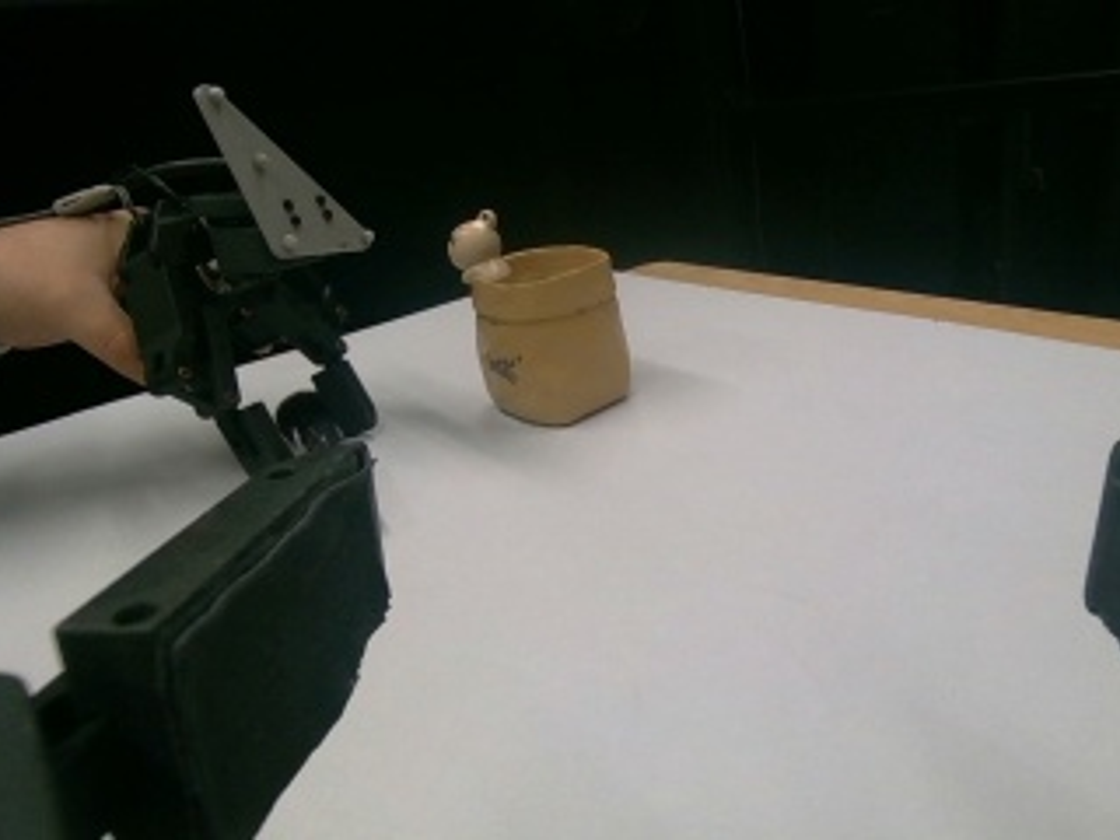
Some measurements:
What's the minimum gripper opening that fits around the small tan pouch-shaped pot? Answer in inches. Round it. roughly 3 in
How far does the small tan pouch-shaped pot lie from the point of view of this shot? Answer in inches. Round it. roughly 15 in
